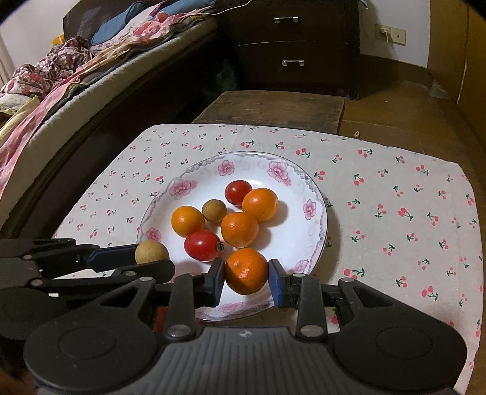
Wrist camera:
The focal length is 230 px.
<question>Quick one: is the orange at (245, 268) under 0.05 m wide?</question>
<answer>Yes</answer>
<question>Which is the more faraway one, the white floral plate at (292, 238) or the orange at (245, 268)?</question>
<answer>The white floral plate</answer>
